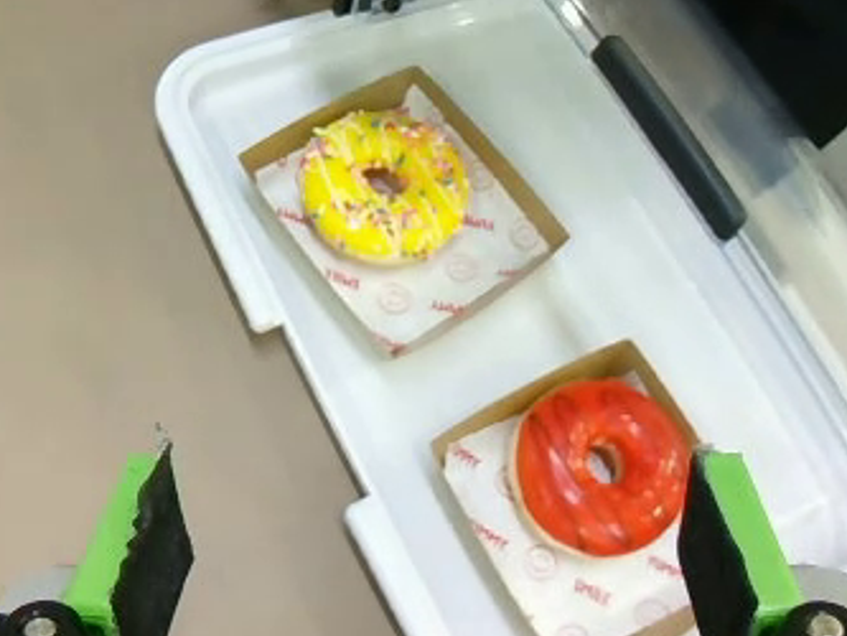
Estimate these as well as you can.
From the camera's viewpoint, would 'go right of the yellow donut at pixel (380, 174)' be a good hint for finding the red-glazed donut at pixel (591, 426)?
yes
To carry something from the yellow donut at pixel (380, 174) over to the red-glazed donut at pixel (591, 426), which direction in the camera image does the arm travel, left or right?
right
